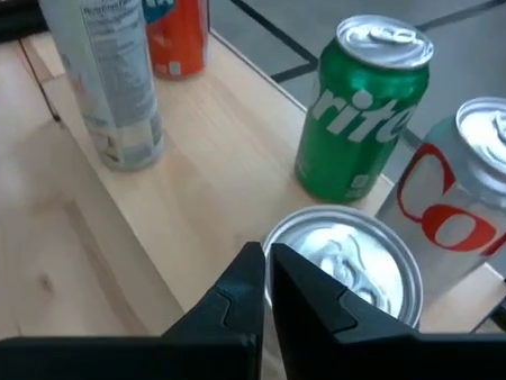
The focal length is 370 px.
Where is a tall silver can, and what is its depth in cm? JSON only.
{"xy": [98, 27], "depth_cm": 20.4}
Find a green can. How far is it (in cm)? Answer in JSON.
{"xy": [372, 74], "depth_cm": 19.8}
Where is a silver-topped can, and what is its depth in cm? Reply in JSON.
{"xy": [355, 251], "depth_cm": 12.3}
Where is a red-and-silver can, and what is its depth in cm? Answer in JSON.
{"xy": [495, 164], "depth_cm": 15.4}
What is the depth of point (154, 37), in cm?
33.8
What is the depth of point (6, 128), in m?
0.389
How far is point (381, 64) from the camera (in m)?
0.193
